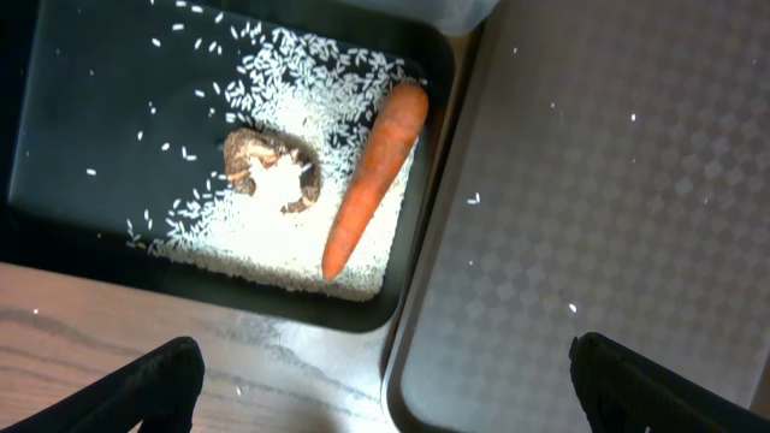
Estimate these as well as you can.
offset fingertips→the carrot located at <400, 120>, gripper frame, all three axes
A. right by 0.8 cm / up by 2.1 cm / forward by 16.2 cm
B. right by 0.8 cm / down by 2.1 cm / forward by 16.2 cm
A
Determine the left-right offset of the black tray located at <52, 242> from the fingertips.
A. left by 21.8 cm
B. right by 21.8 cm
A
Robot self-check: advance 8 cm in gripper direction; still short of the black tray located at <52, 242>?
A. Yes
B. No
A
